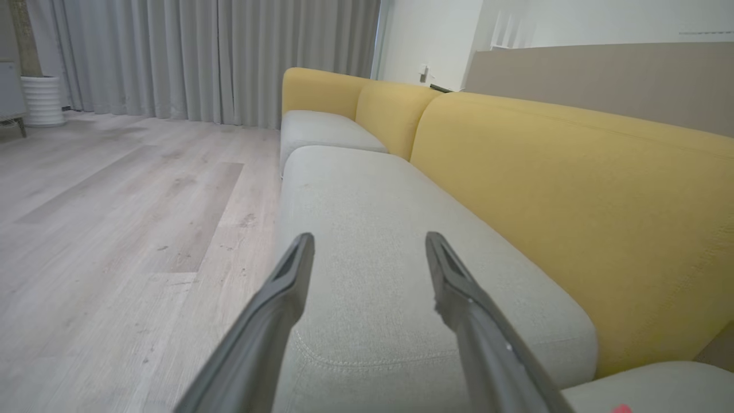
What's the distance to the point at (370, 63) from the camera position? (Unit: m) Answer: That's 3.062 m.
Can you see whether the point at (209, 43) or the point at (233, 353) is farther from the camera? Answer: The point at (209, 43), by depth.
How far does the point at (670, 287) lie from the point of view of this shot? (Unit: m) Answer: Looks like 0.455 m.
What is the distance between the camera and the point at (340, 286)? (Unit: m) Answer: 0.438 m, roughly.
Okay, the point at (475, 154) versus the point at (172, 224): which one's closer to the camera? Answer: The point at (475, 154) sits closer.
